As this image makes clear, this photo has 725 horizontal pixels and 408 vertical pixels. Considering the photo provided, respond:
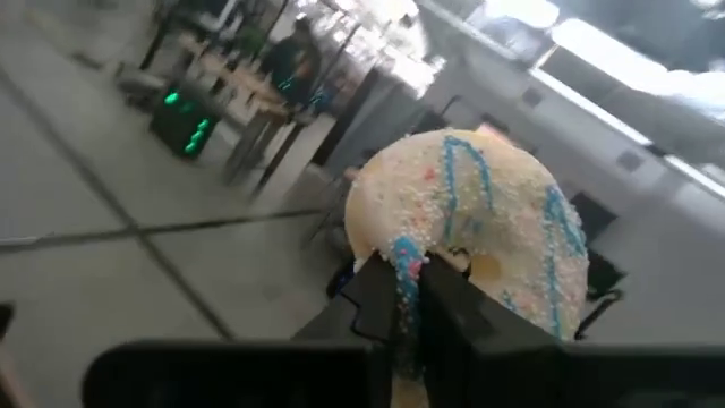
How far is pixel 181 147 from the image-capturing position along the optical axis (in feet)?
11.019

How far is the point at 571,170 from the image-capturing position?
11.464ft

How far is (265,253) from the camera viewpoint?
2.913 meters

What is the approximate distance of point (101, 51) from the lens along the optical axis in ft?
12.914

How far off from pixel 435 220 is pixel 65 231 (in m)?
2.398

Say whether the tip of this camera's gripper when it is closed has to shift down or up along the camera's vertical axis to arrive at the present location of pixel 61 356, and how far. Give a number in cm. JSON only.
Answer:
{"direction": "down", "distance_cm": 57.8}

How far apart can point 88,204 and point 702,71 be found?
14.497 ft

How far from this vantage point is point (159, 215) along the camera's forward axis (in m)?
2.475

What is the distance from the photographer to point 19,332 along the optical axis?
1.389 metres

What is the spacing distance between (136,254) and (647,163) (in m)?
4.163

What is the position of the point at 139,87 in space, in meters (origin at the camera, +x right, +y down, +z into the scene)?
(-2.277, -1.173, 3.701)

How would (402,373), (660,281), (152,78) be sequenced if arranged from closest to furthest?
(402,373)
(660,281)
(152,78)

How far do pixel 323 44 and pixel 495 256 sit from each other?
157.46 inches

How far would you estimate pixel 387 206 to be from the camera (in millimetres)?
96

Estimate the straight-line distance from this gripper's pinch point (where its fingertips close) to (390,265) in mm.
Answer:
22

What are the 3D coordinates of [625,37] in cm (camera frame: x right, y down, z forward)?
(213.5, -133.7, 293.7)

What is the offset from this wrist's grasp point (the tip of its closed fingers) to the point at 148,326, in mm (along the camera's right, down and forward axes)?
(-1037, 577, 1630)

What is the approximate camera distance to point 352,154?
13.019 ft

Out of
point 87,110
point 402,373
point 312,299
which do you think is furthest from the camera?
point 87,110

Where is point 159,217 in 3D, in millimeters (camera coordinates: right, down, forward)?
(-1388, 97, 2475)

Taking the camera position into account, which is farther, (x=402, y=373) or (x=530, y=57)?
(x=530, y=57)

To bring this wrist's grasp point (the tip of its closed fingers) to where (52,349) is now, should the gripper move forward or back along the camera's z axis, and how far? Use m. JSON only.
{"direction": "forward", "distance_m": 1.300}

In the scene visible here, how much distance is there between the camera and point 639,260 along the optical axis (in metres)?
3.345

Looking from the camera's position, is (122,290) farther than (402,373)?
Yes

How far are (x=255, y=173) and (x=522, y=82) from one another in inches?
114.33

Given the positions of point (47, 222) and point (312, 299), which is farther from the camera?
point (312, 299)

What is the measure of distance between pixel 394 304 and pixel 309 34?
4.041 metres
